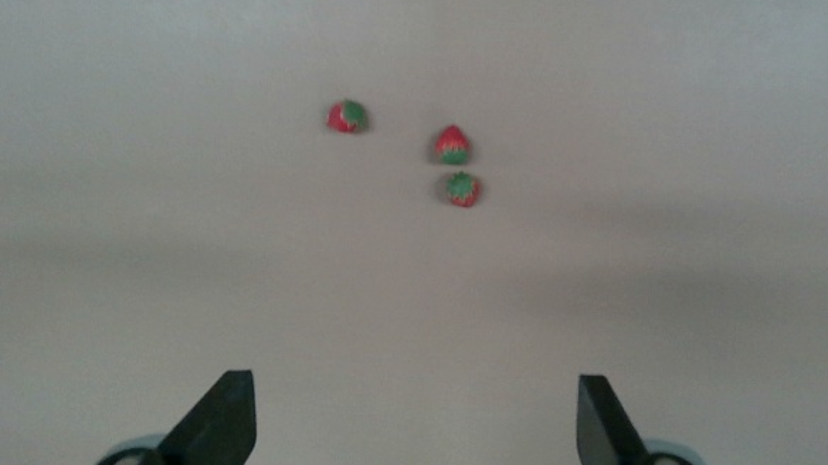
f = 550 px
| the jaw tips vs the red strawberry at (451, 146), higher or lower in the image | lower |
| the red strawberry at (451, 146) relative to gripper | 0.009 m right, 0.054 m up, 0.365 m forward |
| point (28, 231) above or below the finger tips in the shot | above |
